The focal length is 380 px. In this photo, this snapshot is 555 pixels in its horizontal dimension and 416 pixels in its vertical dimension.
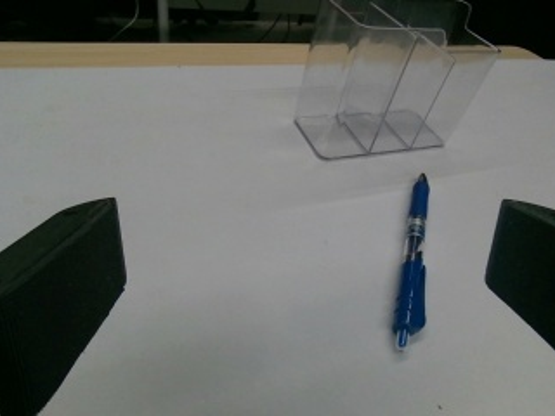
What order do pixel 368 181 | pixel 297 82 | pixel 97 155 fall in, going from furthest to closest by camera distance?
pixel 297 82 → pixel 368 181 → pixel 97 155

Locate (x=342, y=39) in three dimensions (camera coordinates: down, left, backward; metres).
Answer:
(-0.116, -0.045, -0.257)

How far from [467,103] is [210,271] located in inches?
9.27

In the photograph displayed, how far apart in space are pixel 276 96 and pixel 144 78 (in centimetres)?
11.7

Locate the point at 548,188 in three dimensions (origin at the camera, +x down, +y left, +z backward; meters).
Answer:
(-0.017, -0.234, -0.320)

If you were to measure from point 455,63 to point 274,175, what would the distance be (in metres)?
0.146

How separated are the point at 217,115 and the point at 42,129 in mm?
124

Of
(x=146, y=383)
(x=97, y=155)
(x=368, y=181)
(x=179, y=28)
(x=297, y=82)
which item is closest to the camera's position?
(x=146, y=383)

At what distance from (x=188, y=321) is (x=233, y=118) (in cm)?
18.0

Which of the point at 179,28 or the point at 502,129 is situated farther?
the point at 179,28

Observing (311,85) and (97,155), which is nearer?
(97,155)

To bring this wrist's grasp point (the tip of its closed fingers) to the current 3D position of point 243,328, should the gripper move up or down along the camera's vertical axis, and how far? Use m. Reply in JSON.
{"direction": "down", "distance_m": 0.051}

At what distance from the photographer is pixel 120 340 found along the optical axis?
0.550 ft

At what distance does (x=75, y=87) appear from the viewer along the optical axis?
0.991 feet

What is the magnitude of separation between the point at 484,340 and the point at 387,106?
0.545 feet

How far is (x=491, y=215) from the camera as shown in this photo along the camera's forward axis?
278 mm

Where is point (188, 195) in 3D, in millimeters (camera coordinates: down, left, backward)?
(-8, 56, -236)

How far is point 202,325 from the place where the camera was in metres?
0.180

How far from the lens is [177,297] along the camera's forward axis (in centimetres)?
18.7

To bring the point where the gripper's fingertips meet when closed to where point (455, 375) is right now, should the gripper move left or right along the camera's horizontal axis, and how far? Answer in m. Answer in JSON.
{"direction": "right", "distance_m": 0.077}

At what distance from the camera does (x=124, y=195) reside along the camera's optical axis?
22.6 cm

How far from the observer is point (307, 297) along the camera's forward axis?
0.201m

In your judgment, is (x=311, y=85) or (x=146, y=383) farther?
(x=311, y=85)

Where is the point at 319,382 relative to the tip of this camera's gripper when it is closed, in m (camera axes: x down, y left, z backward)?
(0.072, -0.009, -0.057)

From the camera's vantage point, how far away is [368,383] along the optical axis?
17.4 cm

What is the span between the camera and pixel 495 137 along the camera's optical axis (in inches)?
14.38

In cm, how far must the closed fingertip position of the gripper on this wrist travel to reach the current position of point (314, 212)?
13.2
